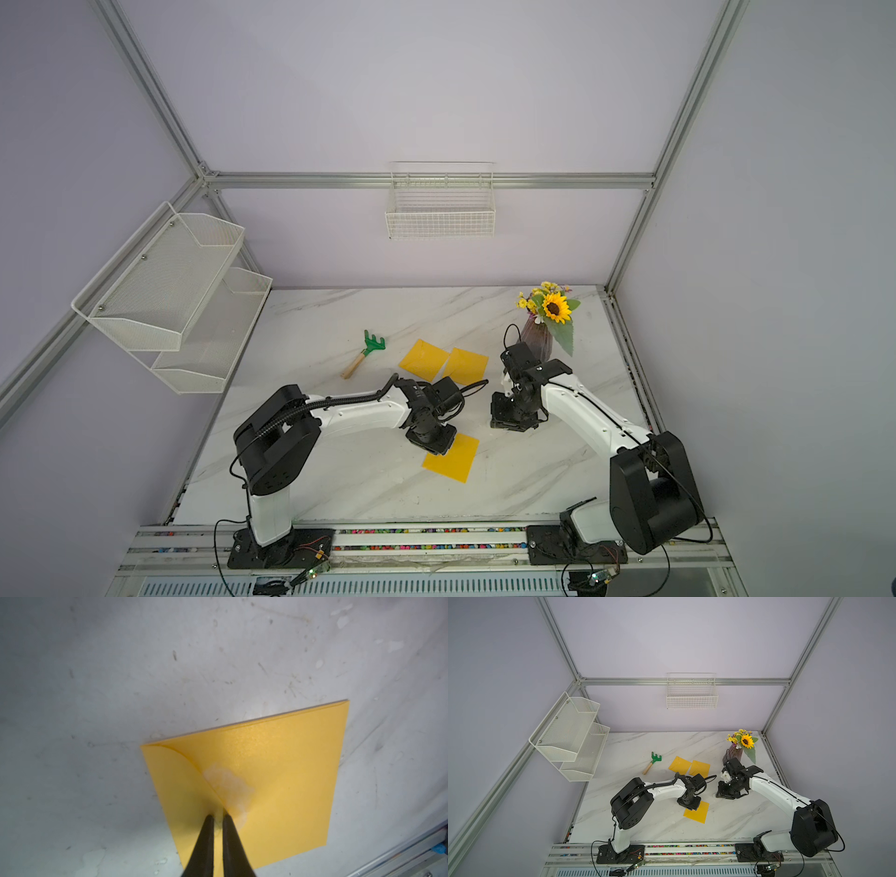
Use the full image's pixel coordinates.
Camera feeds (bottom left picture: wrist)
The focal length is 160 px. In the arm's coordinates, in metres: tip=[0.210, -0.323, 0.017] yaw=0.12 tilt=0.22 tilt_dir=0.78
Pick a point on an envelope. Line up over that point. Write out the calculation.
Envelope: at (291, 766)
Spot straight below the gripper: (219, 820)
Offset right in the image ≈ 0.043 m
Offset up in the image ≈ 0.031 m
Image right, in the arm's axes = (cos(yaw), sin(yaw)) = (cos(0.12), sin(0.12)) = (0.993, 0.120)
Image up, in the arm's axes = (-sin(yaw), cos(yaw)) = (-0.120, 0.993)
Move = offset right × image right + offset up × image up = 0.043 × (0.993, 0.120) + 0.031 × (-0.120, 0.993) = (0.039, 0.036) m
Target = tip + move = (0.210, -0.323) + (0.039, 0.036) = (0.249, -0.287) m
Distance to move = √(0.039² + 0.036²) = 0.053 m
Lined up to begin with (within 0.02 m)? 0.053 ≥ 0.02, so no
